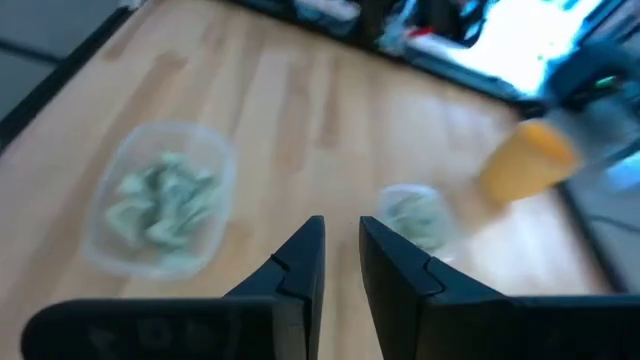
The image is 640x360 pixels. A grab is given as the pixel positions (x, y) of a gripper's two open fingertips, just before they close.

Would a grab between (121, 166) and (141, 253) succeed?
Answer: Yes

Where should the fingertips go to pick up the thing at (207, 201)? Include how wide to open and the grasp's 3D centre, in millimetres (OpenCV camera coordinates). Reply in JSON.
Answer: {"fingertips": [[107, 199], [197, 240]], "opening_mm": 82, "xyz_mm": [-137, 34, 270]}

